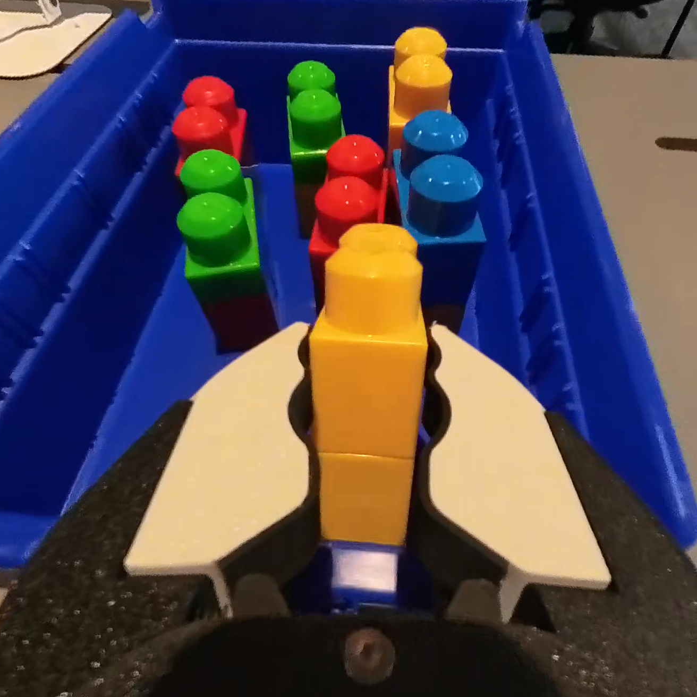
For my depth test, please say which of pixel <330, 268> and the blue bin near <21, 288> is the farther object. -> the blue bin near <21, 288>
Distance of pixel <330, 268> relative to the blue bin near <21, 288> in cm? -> 13.6 centimeters
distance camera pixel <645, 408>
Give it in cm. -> 9.7 centimeters
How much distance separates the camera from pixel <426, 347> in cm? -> 10.9 centimeters
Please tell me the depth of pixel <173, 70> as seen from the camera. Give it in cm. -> 26.6 centimeters
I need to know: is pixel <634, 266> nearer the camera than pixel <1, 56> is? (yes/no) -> yes
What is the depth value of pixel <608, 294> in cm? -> 11.7 centimeters
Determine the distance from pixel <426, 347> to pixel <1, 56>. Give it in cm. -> 55.6 centimeters
